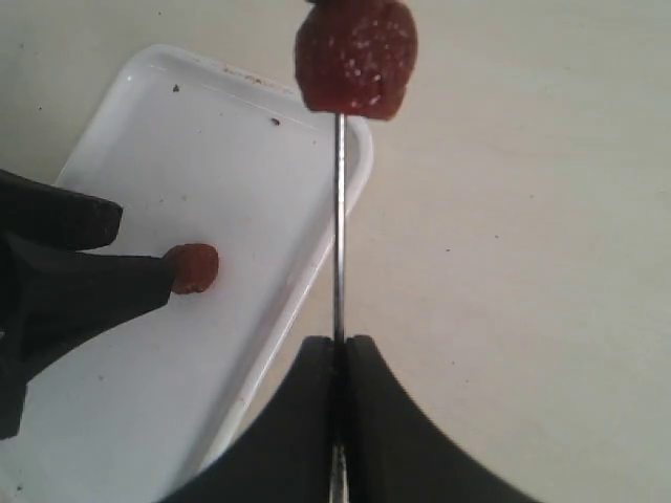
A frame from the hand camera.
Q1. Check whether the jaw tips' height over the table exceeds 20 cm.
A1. Nope

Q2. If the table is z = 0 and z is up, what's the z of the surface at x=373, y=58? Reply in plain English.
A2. Its height is 13.9 cm.

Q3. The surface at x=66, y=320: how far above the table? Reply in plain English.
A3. Its height is 8.8 cm.

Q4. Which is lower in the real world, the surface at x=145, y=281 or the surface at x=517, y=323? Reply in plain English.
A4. It's the surface at x=517, y=323.

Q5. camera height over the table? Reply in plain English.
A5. The camera is at 21.7 cm.

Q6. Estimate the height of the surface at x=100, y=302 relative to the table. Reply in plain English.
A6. Its height is 7.8 cm.

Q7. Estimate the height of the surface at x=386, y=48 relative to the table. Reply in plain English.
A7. Its height is 13.8 cm.

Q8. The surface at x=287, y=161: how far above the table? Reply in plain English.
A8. It's 0.0 cm up.

